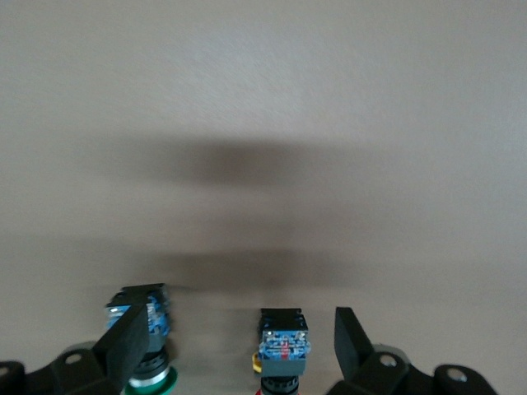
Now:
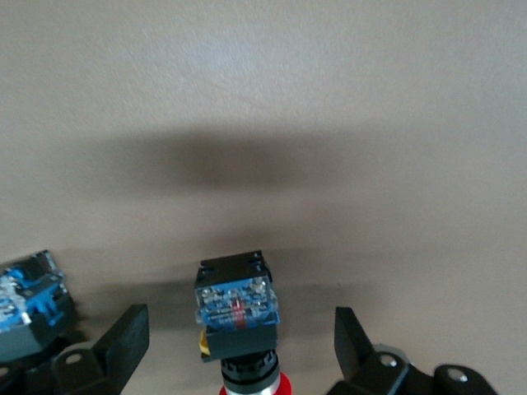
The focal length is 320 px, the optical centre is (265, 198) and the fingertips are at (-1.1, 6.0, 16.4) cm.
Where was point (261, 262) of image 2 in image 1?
[302, 318]
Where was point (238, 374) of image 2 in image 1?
[274, 388]
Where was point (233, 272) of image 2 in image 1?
[286, 324]
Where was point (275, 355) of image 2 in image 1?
[298, 379]
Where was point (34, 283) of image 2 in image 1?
[159, 307]
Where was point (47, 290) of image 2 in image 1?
[164, 311]
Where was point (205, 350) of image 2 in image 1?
[257, 369]
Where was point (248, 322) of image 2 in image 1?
[289, 357]
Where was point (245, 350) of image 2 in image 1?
[284, 373]
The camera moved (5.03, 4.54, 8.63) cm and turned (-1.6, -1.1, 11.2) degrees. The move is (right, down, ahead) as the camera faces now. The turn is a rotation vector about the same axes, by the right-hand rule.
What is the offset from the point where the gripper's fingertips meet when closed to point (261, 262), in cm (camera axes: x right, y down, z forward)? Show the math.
Match in image 1: (302, 318)
Lens distortion: small
With the camera's turn undone = (302, 318) rotated by (1.6, 1.1, -11.2) degrees = (329, 298)
Shift in x = 329 − 261 = 68 px
Pixels from centre = 329 − 265 = 64 px
Depth = (focal length × move right − pixels from centre × move ahead) / shift = (320 × 5.03 − 64 × 8.63) / 68 = (1609.6 − 552.32) / 68 = 1057.28 / 68 = 15.5 cm
Right of the camera = (x − centre x) × depth / focal length = (261 − 265) × 15.5 / 320 = -0.2 cm
Down from the camera = (y − centre y) × depth / focal length = (262 − 198) × 15.5 / 320 = 3.1 cm
Offset = (right, down, depth) − fingertips = (-0.2, 3.1, 15.5) − (-1.1, 6.0, 16.4) = (0.9, -2.9, -0.9) cm
Between the fingers? no
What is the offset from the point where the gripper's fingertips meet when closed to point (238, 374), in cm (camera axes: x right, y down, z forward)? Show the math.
Match in image 1: (274, 388)
Lens distortion: small
With the camera's turn undone = (274, 388) rotated by (1.6, 1.1, -11.2) degrees = (315, 371)
Shift in x = 315 − 238 = 77 px
Pixels from centre = 315 − 265 = 50 px
Depth = (focal length × move right − pixels from centre × move ahead) / shift = (320 × 5.03 − 50 × 8.63) / 77 = (1609.6 − 431.5) / 77 = 1178.1 / 77 = 15.3 cm
Right of the camera = (x − centre x) × depth / focal length = (238 − 265) × 15.3 / 320 = -1.3 cm
Down from the camera = (y − centre y) × depth / focal length = (374 − 198) × 15.3 / 320 = 8.4 cm
Offset = (right, down, depth) − fingertips = (-1.3, 8.4, 15.3) − (-1.1, 6.0, 16.4) = (-0.2, 2.4, -1.1) cm
Between the fingers? no
